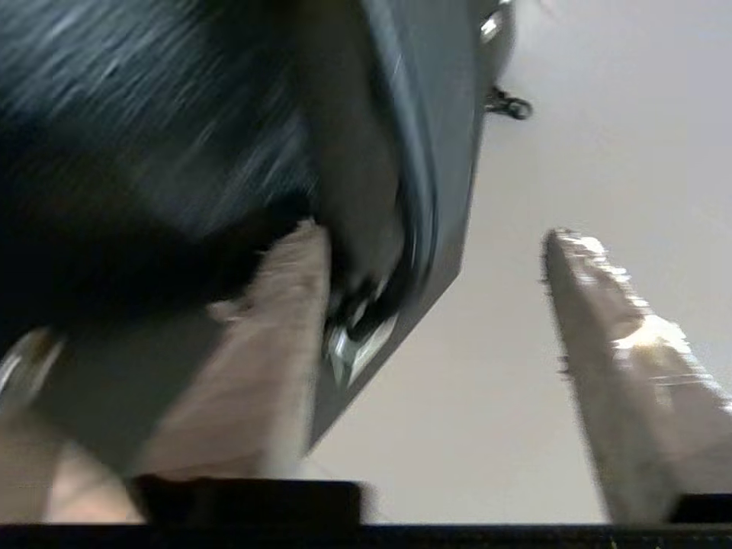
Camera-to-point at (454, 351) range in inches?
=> 17.5
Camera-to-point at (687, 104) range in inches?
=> 14.7
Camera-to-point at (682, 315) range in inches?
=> 14.5
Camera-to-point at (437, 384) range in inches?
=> 17.8
